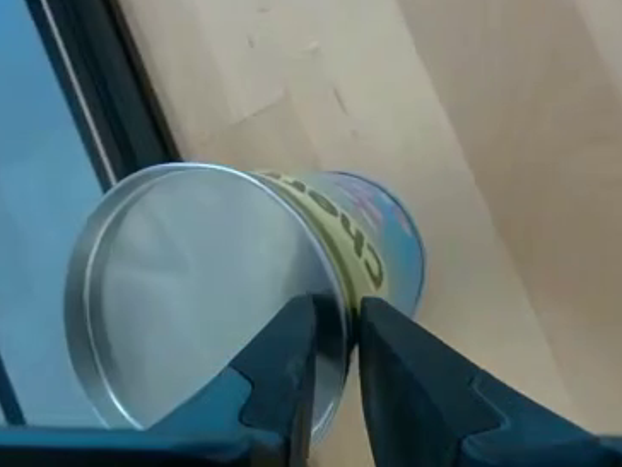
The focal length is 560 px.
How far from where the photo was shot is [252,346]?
0.081 m

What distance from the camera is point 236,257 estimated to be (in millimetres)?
115

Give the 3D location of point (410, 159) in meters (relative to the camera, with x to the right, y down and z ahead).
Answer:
(0.033, -0.025, 0.187)

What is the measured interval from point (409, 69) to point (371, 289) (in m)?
0.094

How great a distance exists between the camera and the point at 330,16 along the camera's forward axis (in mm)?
191

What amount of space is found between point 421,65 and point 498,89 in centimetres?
2.6

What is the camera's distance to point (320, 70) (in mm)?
194

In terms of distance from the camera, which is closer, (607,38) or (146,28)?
(607,38)

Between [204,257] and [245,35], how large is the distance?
0.116 metres

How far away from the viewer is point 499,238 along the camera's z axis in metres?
0.180

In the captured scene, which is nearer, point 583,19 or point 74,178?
point 583,19

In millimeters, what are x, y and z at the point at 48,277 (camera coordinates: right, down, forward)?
(-639, 108, 1313)

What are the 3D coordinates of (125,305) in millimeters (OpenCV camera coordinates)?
(-42, 16, 124)

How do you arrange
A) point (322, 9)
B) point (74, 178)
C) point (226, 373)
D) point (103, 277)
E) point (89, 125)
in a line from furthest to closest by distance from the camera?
point (74, 178) → point (89, 125) → point (322, 9) → point (103, 277) → point (226, 373)

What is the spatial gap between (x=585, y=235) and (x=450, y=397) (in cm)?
12.5

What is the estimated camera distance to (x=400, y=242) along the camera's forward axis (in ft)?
0.531

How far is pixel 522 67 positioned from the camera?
0.173 metres

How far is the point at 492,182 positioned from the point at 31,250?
4.494 feet

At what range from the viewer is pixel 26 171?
1307mm

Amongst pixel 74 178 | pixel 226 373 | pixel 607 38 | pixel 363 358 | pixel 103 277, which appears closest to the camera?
pixel 226 373

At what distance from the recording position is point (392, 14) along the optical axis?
18.4cm

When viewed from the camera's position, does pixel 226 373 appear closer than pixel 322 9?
Yes

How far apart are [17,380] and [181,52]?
56.67 inches
